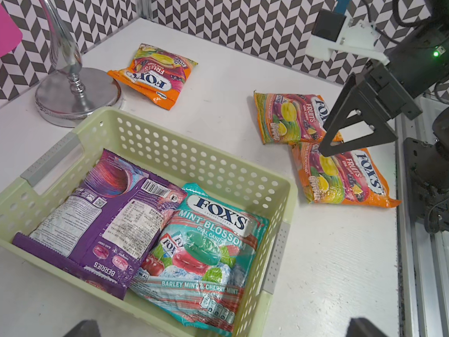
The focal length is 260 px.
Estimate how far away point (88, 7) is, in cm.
60.0
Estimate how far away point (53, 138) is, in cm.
45.3
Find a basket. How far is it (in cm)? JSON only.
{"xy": [177, 157], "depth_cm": 39.0}
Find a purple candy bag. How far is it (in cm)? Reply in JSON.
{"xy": [94, 237], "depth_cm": 30.1}
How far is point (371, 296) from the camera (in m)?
0.338
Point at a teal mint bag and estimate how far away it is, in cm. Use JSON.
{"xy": [192, 275], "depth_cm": 31.0}
